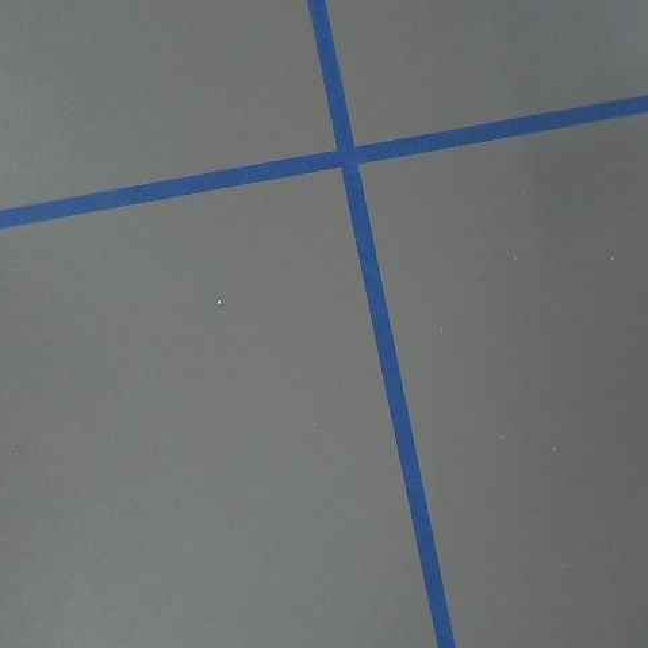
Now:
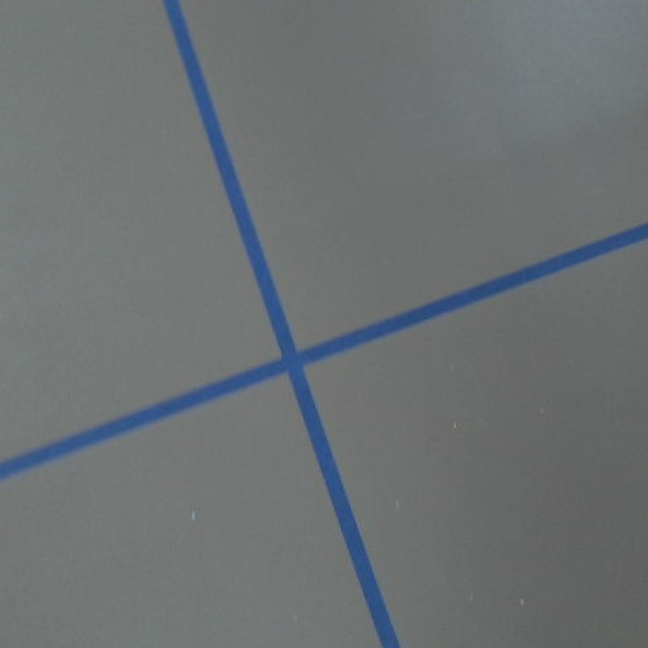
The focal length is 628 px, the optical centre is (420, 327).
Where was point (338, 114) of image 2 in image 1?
out of view
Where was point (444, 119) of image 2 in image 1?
out of view
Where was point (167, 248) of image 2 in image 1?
out of view
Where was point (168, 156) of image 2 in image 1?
out of view
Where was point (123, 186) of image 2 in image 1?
out of view
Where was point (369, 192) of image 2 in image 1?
out of view
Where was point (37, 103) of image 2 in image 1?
out of view
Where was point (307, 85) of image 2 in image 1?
out of view
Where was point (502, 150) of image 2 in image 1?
out of view
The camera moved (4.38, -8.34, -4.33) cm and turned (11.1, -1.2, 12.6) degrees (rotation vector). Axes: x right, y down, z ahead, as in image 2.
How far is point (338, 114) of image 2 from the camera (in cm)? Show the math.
In image 1: out of view, so can't triangulate
Depth by eye ≈ 45.9 cm
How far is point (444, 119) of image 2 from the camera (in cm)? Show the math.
In image 1: out of view, so can't triangulate
Depth by eye ≈ 46.2 cm
